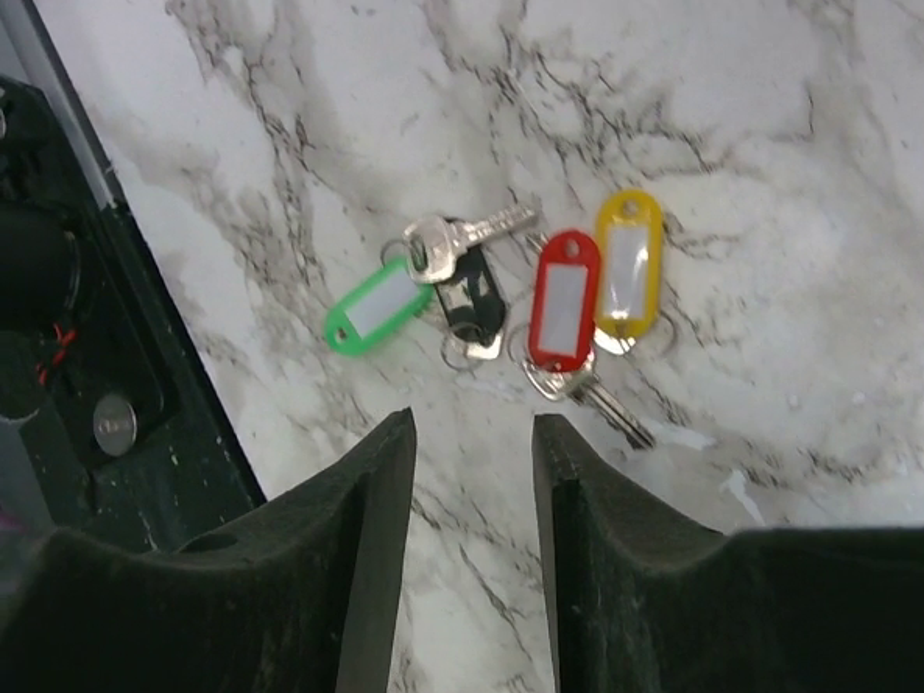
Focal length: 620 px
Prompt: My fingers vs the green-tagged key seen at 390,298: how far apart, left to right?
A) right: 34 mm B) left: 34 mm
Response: B

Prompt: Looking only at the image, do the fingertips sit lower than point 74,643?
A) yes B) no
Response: B

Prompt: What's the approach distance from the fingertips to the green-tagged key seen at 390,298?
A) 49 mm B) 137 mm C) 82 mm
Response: C

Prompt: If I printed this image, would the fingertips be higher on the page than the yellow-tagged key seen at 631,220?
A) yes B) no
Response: B

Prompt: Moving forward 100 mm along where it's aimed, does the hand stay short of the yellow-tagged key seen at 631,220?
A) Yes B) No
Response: B

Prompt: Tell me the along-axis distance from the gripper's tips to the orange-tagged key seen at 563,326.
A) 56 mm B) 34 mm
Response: A

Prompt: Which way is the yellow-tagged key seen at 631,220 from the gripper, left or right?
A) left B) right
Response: B

